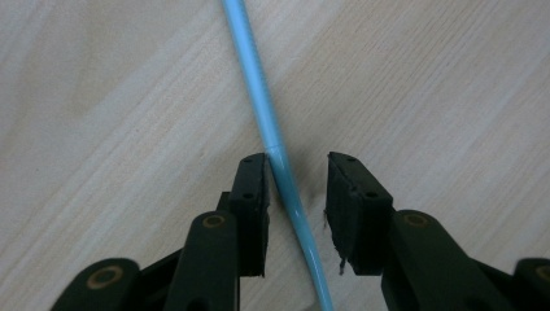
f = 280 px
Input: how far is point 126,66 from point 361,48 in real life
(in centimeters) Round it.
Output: 9 centimeters
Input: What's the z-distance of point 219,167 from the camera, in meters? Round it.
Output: 0.12 meters
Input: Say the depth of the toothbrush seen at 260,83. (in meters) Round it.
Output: 0.11 meters
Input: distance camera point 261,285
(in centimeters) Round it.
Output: 12 centimeters
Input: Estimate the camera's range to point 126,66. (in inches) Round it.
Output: 4 inches
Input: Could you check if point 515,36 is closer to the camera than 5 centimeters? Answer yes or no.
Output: no
